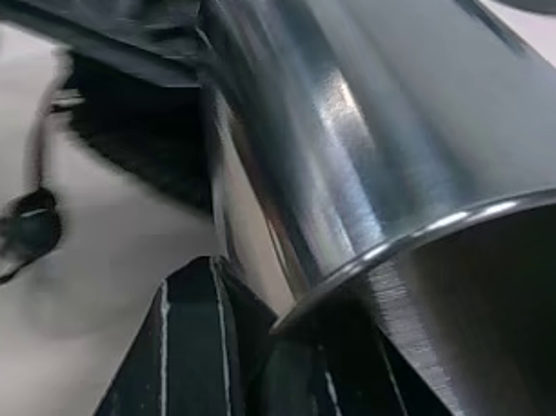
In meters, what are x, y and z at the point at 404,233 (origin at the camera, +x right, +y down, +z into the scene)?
(0.011, 0.002, 0.067)

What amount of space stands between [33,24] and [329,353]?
9.1cm

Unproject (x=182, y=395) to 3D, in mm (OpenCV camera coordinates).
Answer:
(-9, 17, 64)

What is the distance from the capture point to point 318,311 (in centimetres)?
7.6

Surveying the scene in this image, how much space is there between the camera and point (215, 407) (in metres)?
0.063

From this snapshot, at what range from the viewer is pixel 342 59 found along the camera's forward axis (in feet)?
0.295

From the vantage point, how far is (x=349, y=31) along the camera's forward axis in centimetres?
9.4

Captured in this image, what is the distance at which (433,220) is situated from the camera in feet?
0.221

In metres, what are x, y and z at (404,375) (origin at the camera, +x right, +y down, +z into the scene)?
(0.012, 0.016, 0.071)

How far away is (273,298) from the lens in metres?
0.076

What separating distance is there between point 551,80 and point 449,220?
0.030 m

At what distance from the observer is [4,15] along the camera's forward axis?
5.06 inches

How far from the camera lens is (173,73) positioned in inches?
5.24

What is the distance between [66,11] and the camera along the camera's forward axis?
0.418ft
